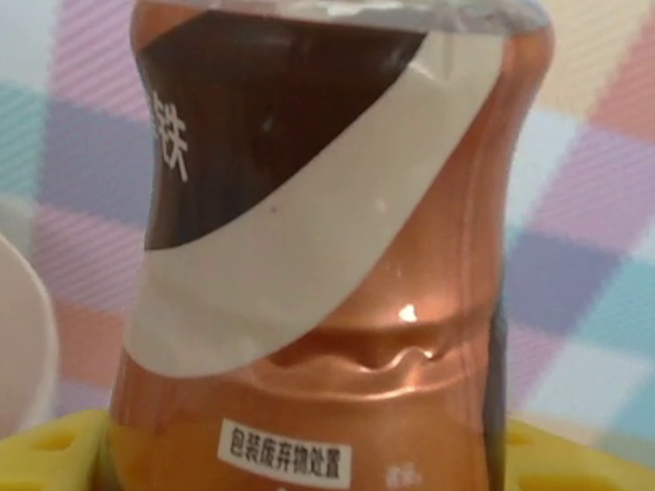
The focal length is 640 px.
Please tell me the depth of the spot at pixel column 96, row 12 as seen from the camera.
Options: 1.567 metres | 0.767 metres | 0.184 metres | 0.376 metres
Answer: 0.376 metres
Could you estimate how far the spot at pixel column 253, row 15 is from the camera?
Options: 0.014 metres | 0.027 metres | 0.052 metres | 0.102 metres
Answer: 0.052 metres
Which is farther away in this picture, the spot at pixel column 42, row 47 or the spot at pixel column 529, row 143?
Options: the spot at pixel column 42, row 47 | the spot at pixel column 529, row 143
Answer: the spot at pixel column 529, row 143
Give me the range from the camera to the spot at pixel column 385, row 138.
Options: 0.053 metres | 0.099 metres
Answer: 0.053 metres
How far off is the spot at pixel column 85, row 323 from whoever took this picture?
Options: 0.245 metres | 0.514 metres
Answer: 0.514 metres
Say how far the spot at pixel column 253, row 15 is from the spot at pixel column 96, row 12.
Options: 0.373 metres | 0.231 metres
Answer: 0.373 metres
Find the real distance, not the image one, between the spot at pixel column 42, row 47 and the spot at pixel column 385, row 138.
Options: 0.231 metres | 0.400 metres
Answer: 0.400 metres
How far into the scene is the spot at pixel column 138, row 89, counting from the camera?
Options: 0.659 metres | 0.405 metres | 0.249 metres
Answer: 0.405 metres
